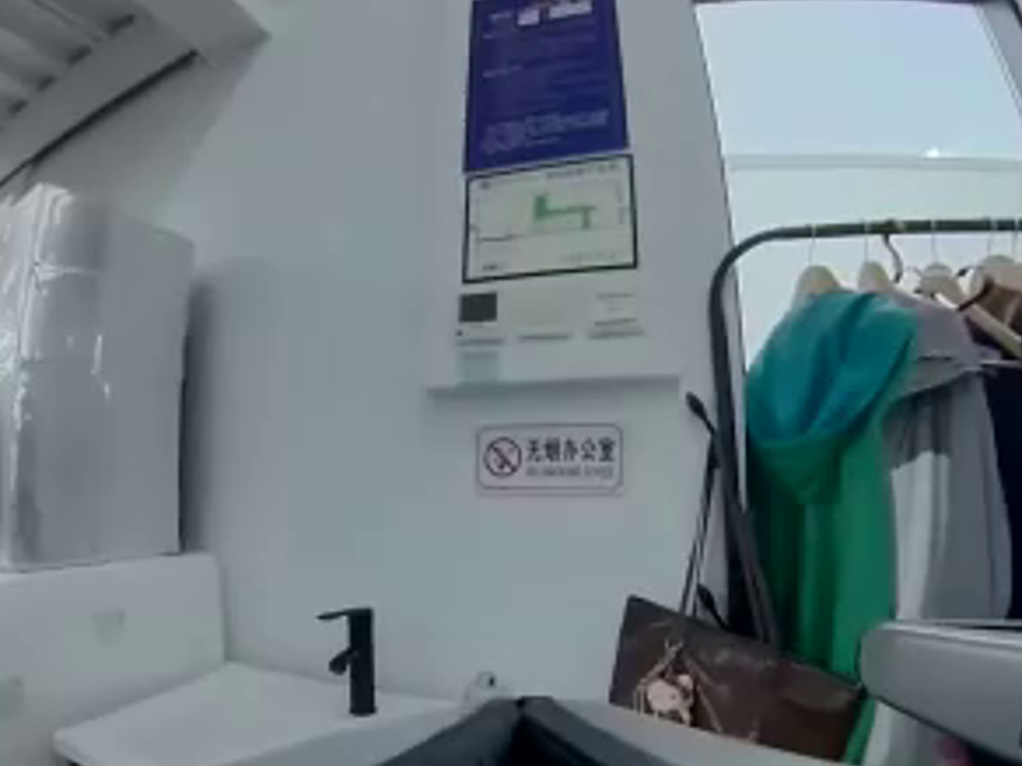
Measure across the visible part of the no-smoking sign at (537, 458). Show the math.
Real span ≈ 24.0 cm
Endpoints: (477, 458), (621, 458)
Apparent span = 621 - 477 = 144 px
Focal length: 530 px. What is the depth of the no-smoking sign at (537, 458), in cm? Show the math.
Depth = focal length * real span / apparent span = 530 * 24.0 / 144 = 88.3 cm
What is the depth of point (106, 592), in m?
0.763
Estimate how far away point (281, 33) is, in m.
1.156
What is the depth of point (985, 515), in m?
0.432
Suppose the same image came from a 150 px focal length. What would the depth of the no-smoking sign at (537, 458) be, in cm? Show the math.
Depth = focal length * real span / apparent span = 150 * 24.0 / 144 = 25.0 cm
